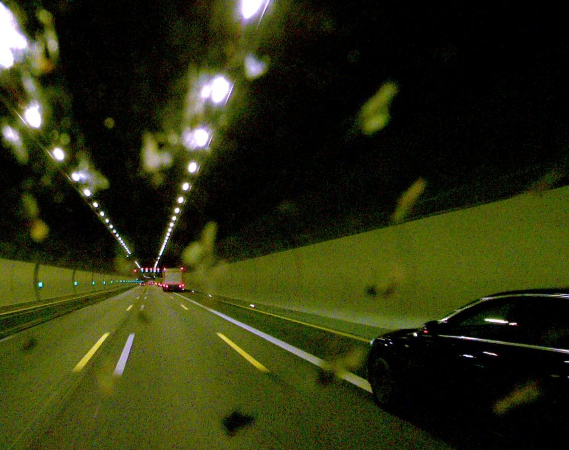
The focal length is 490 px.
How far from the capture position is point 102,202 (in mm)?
36609

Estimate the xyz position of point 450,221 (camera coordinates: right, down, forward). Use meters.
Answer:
(3.63, -0.01, 13.02)

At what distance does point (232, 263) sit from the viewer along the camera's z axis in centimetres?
4228

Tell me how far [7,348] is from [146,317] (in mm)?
9404

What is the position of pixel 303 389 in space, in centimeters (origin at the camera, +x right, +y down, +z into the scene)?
(23, 225, 697)

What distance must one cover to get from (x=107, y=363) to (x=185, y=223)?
38255mm

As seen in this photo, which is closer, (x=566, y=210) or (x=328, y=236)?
(x=566, y=210)

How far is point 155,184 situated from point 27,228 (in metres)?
9.02

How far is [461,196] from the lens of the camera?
12.4 metres

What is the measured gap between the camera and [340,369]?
8635 mm

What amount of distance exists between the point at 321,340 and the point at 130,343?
4769 mm

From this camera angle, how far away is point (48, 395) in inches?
227

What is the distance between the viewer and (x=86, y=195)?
32.0 m

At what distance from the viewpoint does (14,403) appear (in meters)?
5.26

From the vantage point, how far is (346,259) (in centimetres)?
1912

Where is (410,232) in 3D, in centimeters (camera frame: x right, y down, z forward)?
(317, 27, 1476)

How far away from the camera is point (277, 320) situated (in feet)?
60.4

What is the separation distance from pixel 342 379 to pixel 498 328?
11.5ft

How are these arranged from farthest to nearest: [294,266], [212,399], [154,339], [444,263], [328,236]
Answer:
[294,266] → [328,236] → [444,263] → [154,339] → [212,399]

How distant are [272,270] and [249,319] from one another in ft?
35.6

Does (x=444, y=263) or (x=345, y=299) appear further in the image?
(x=345, y=299)

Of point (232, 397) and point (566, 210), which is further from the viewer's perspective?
point (566, 210)

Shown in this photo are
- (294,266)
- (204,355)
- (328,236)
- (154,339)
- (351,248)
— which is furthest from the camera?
(294,266)
